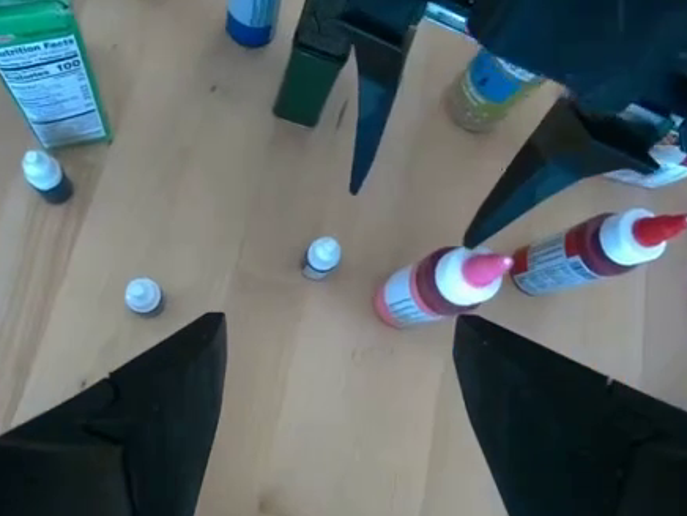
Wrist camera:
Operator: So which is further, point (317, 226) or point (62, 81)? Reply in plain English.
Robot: Seen from the camera, of point (317, 226) and point (62, 81) the further one is point (317, 226).
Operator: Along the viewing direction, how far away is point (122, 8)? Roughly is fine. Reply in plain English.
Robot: From the lens, point (122, 8) is about 330 mm away.
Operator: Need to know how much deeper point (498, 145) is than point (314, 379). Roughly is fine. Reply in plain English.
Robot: The offset in depth of point (498, 145) relative to point (314, 379) is 69 mm.
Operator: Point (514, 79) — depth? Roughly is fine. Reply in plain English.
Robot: From where the picture was taken, point (514, 79) is about 314 mm away.
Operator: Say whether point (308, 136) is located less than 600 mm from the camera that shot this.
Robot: yes
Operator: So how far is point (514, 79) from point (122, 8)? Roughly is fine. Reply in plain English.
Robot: The real-world distance between point (514, 79) and point (122, 8) is approximately 259 mm.
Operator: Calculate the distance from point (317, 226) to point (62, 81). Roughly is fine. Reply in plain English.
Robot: Point (317, 226) and point (62, 81) sit about 166 mm from each other.
